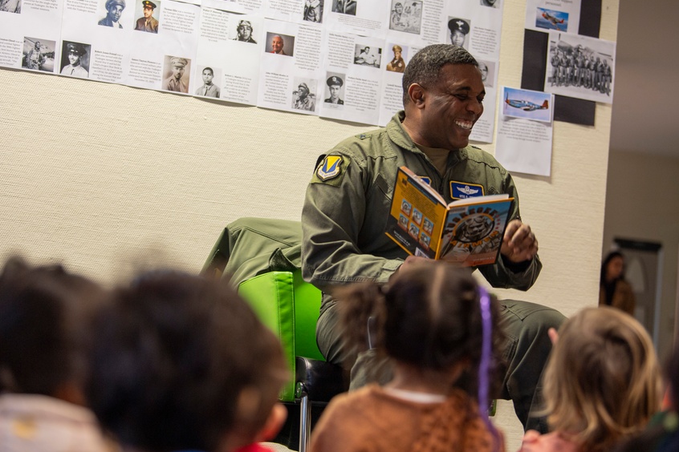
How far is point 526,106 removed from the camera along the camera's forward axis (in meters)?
2.95

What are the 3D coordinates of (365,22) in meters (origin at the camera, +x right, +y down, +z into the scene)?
(0.09, -0.73, 2.78)

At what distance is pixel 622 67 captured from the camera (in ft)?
21.4

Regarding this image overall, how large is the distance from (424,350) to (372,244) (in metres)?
0.99

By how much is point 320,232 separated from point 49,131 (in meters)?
1.01

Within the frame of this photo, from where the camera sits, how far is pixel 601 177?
3036 mm

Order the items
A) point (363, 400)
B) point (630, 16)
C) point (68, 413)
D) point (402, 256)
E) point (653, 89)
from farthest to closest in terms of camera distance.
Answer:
1. point (653, 89)
2. point (630, 16)
3. point (402, 256)
4. point (363, 400)
5. point (68, 413)

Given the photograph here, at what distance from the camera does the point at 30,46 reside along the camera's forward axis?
2.45m

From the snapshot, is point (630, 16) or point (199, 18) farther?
point (630, 16)

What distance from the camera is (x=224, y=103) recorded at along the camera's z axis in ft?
8.64

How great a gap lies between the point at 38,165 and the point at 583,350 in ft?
6.03

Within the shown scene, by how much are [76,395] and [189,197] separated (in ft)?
5.11

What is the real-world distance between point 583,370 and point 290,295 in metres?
0.97

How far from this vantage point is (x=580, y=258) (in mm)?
2987

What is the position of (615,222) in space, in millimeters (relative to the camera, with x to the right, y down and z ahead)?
(3502, -46, 9985)

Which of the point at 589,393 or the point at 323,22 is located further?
the point at 323,22

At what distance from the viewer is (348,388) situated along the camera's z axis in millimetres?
1955

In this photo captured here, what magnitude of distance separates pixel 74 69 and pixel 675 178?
9450mm

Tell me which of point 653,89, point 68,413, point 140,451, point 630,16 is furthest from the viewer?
point 653,89

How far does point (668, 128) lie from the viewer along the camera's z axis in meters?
8.59

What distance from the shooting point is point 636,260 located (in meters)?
9.79

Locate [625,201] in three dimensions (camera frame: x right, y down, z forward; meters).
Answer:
(3.67, -0.31, 10.09)
